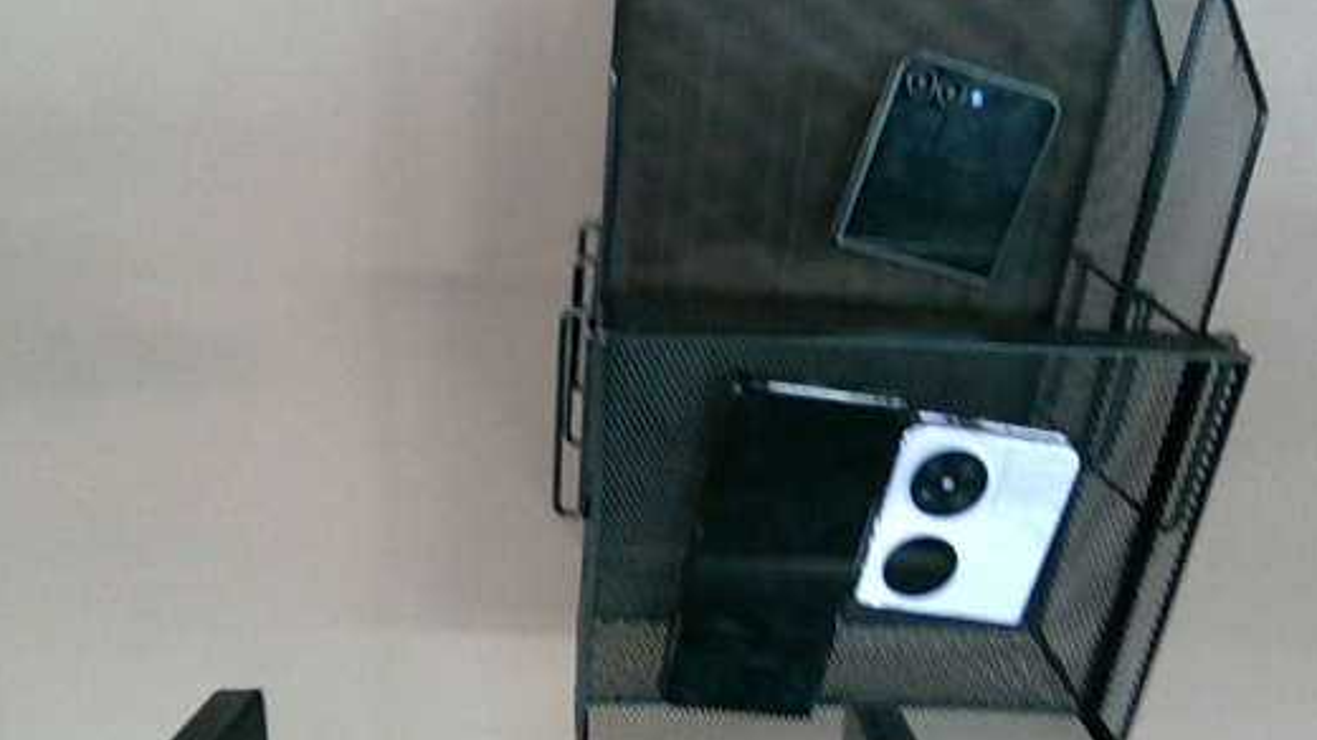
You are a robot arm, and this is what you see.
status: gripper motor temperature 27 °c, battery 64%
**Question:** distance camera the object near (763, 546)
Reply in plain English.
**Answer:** I'd say 15.7 inches.

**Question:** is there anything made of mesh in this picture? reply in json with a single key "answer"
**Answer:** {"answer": "yes"}

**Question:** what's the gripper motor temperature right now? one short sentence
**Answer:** the gripper motor is at 27 °c.

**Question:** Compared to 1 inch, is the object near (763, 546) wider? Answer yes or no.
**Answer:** yes

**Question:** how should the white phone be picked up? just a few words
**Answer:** gently by its edges, avoiding the lenses

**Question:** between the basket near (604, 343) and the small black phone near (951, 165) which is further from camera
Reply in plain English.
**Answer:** The small black phone.

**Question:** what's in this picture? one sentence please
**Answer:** a dark mesh organiser with handles sits on a pale surface, holding a few phones, one of them white and the others dark.

